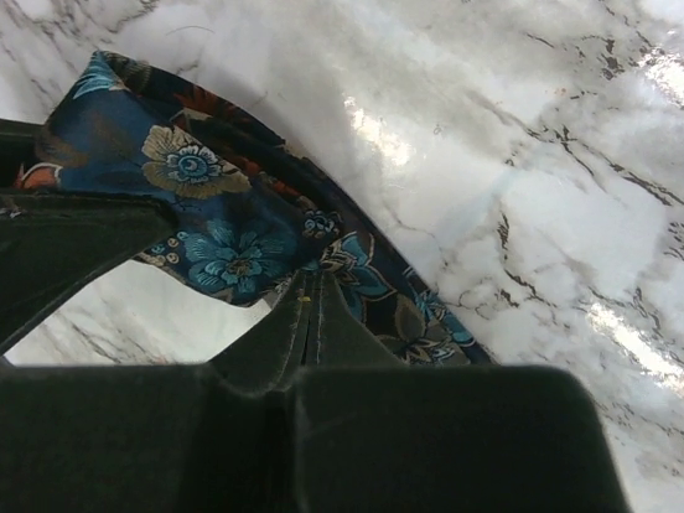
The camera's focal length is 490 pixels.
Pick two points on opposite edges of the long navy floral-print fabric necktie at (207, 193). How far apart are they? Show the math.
Actual span: about 12.8 cm
Endpoints: (53, 112), (465, 328)
Span in the image = sqrt((465 - 53)^2 + (328 - 112)^2) = 465 px
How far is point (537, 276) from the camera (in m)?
0.139
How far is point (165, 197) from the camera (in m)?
0.124
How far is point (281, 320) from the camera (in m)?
0.103
